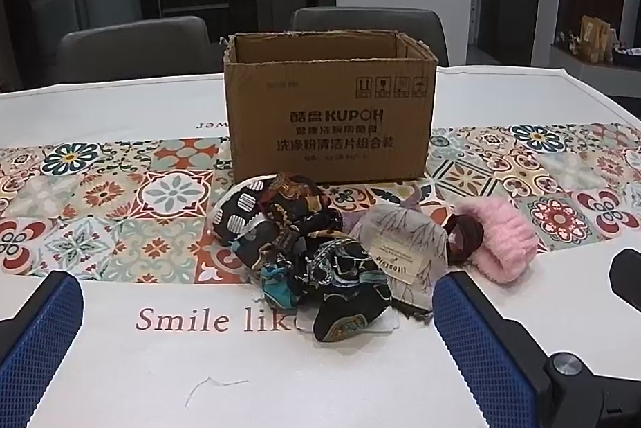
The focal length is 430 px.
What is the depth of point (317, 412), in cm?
25.8
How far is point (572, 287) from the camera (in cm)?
31.6
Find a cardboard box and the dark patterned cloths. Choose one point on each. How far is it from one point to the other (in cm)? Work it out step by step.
Cardboard box: pixel (329, 105), depth ≈ 44.8 cm
Dark patterned cloths: pixel (303, 244), depth ≈ 35.3 cm
Gap across the image ≈ 13.4 cm
Depth gap = 44.8 − 35.3 = 9.5 cm
Straight-line distance = √(gap across the image² + depth gap²) = √(13.4² + 9.5²) = 16.4 cm
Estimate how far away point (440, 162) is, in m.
0.532
